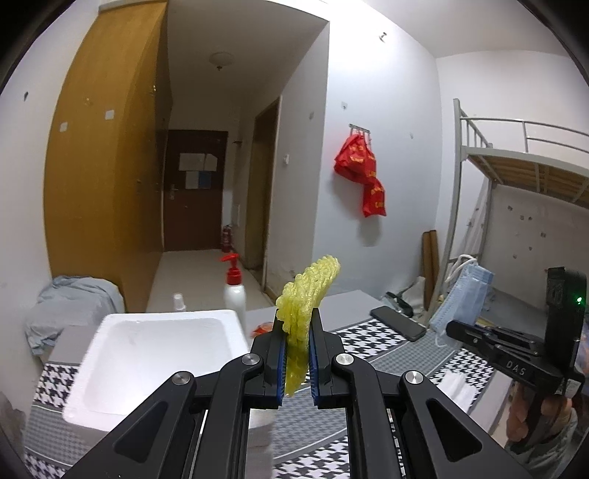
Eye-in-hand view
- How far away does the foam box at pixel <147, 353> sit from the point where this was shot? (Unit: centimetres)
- About 22.6 cm
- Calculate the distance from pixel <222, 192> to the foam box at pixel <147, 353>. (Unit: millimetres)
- About 3719 mm
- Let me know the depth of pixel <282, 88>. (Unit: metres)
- About 1.820 m
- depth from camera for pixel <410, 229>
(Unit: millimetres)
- About 1972 mm
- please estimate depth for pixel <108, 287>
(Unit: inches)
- About 38.3 in
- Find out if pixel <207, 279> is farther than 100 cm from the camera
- Yes
